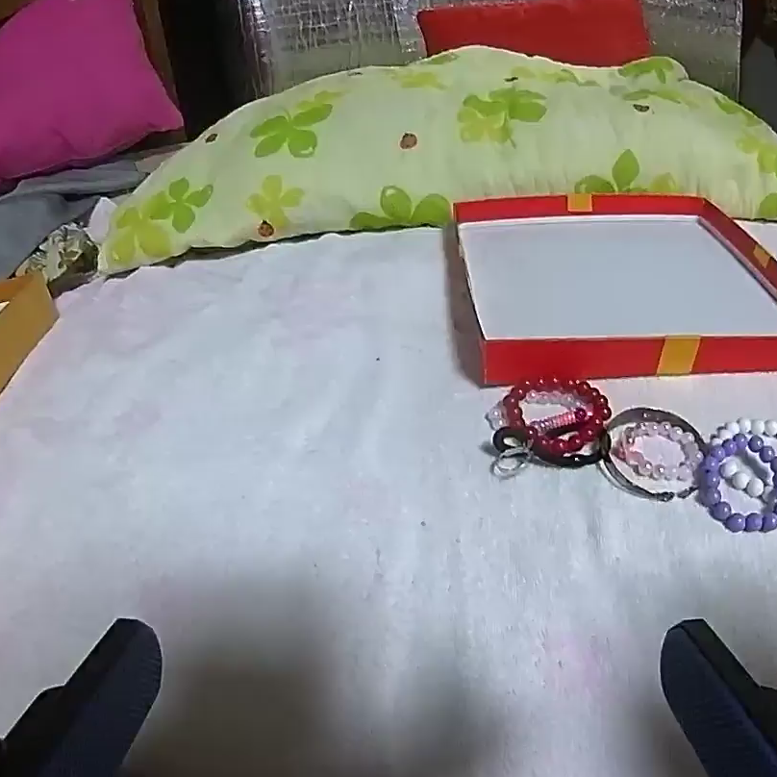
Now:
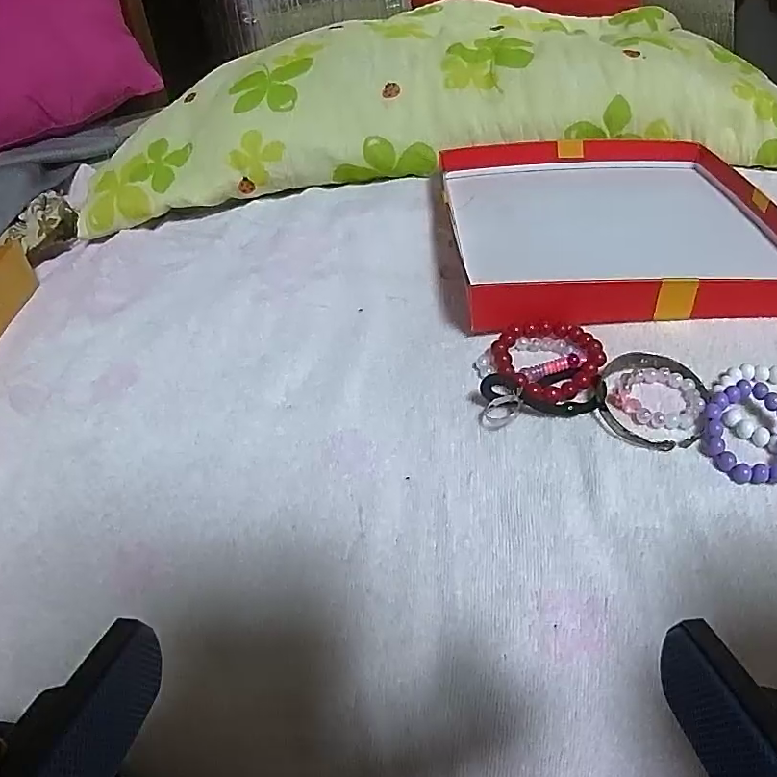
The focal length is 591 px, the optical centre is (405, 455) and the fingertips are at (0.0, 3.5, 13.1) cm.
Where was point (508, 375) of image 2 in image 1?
[519, 427]
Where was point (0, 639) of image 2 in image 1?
[23, 662]
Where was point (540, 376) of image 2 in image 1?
[549, 429]
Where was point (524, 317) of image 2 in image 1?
[534, 371]
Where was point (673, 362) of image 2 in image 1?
[674, 416]
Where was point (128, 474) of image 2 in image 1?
[153, 509]
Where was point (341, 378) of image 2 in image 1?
[360, 425]
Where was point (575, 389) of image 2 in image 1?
[581, 442]
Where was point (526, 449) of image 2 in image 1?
[535, 498]
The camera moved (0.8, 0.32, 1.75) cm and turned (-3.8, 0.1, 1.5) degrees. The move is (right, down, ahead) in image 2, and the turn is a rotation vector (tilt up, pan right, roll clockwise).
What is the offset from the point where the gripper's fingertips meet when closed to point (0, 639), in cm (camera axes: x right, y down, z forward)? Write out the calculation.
In image 1: (23, 662)
Lens distortion: too large to triangulate
Depth ≈ 24.2 cm
Right of the camera ≈ -20.9 cm
Down from the camera ≈ 9.5 cm
From the fingertips = (right, down, depth) - fingertips = (-20.9, 9.5, 24.2) - (0.0, 3.5, 13.1) = (-20.9, 6.0, 11.1) cm
Would closing now pinch that exact spot? no
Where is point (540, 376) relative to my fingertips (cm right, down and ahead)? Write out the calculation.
In image 1: (549, 429)
Lens distortion: small
Corrected for the turn = (549, 429) rotated by (3.8, -0.1, -1.5) degrees = (547, 386)
Disparity in y = 386 - 376 = 10 px
Pixels from centre = 386 - 455 = -69 px
Depth = (focal length × move down - pixels from centre × move ahead) / disparity = (591 × 0.32 - (-69) × 1.75) / 10 = (189.12 - (-120.75)) / 10 = 309.87 / 10 = 31.0 cm
Right of the camera ≈ 7.3 cm
Down from the camera ≈ -4.3 cm
From the fingertips = (right, down, depth) - fingertips = (7.3, -4.3, 31.0) - (0.0, 3.5, 13.1) = (7.3, -7.8, 17.9) cm
Would closing now pinch that exact spot? no
